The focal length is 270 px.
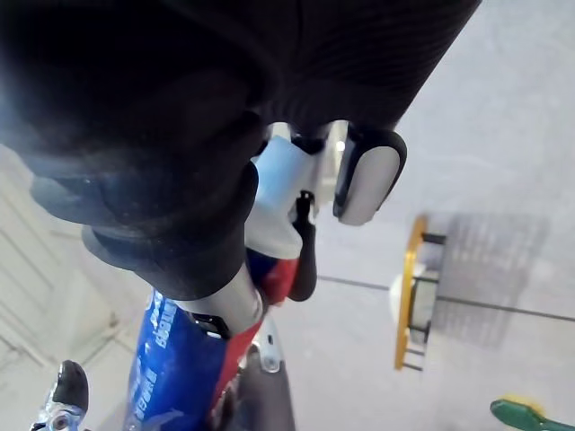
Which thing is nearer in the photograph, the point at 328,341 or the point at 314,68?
the point at 314,68

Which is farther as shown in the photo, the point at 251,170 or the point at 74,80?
the point at 251,170

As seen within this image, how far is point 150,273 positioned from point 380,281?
0.577m

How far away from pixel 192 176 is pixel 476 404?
909 millimetres

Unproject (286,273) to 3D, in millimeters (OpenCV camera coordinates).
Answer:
(3, 21, 120)

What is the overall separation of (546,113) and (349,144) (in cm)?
35.7

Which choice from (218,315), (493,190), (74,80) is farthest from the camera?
(493,190)

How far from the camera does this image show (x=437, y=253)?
0.483 m

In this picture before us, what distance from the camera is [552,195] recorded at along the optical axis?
354 millimetres

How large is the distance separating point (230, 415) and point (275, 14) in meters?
0.197

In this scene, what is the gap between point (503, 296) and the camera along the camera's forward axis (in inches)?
18.49

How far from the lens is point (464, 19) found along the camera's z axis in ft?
0.208

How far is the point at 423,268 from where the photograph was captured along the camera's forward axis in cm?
48.2

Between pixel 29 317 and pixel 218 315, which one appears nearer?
pixel 218 315

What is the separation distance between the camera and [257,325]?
0.108 metres

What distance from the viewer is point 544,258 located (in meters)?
0.402

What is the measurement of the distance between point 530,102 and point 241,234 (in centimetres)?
41.1

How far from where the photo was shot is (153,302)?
10.5 cm

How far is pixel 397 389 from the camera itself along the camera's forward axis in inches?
31.27

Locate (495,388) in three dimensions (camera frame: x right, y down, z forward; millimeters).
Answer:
(483, 364, 603)

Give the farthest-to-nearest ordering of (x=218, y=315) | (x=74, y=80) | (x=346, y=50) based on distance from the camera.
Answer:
(x=218, y=315) → (x=346, y=50) → (x=74, y=80)

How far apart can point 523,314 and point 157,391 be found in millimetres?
603

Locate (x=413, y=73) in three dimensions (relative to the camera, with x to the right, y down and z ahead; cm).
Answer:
(3.5, -4.0, 7.1)
